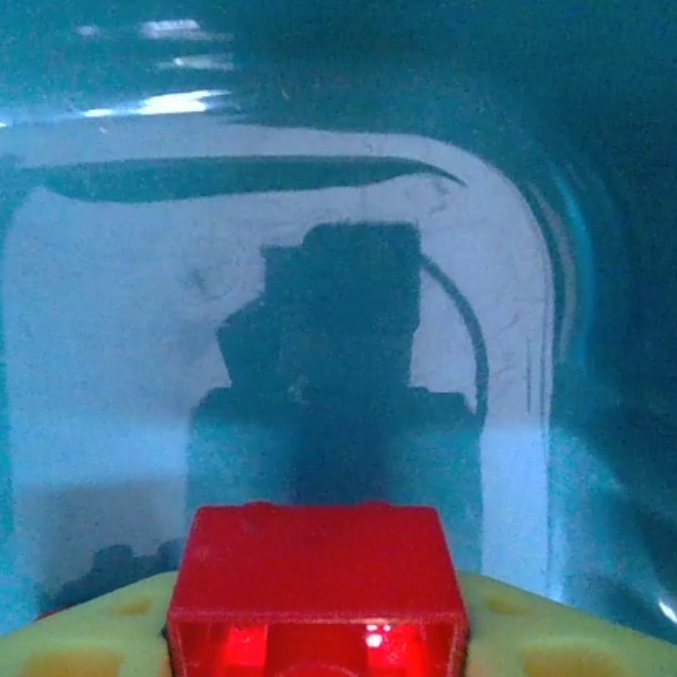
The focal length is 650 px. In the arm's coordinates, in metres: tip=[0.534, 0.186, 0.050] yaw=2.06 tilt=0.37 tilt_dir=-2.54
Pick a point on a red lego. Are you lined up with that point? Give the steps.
Red lego: pixel (318, 617)
Going straight down, the gripper lands at: (318, 607)
Offset right in the picture ≈ 0.002 m
Offset up in the picture ≈ 0.009 m
Picture right, in the arm's axes = (cos(yaw), sin(yaw)) = (cos(2.06), sin(2.06)) = (-0.470, 0.883)
Picture up, in the arm's axes = (-sin(yaw), cos(yaw)) = (-0.883, -0.470)
Move = offset right × picture right + offset up × picture up = 0.002 × (-0.470, 0.883) + 0.009 × (-0.883, -0.470) = (-0.009, -0.002) m
Goal = tip + move = (0.534, 0.186) + (-0.009, -0.002) = (0.525, 0.184) m
Length of the move = √((-0.009)² + (-0.002)²) = 0.009 m
Lined up (within 0.02 m)? 0.009 < 0.02, so yes
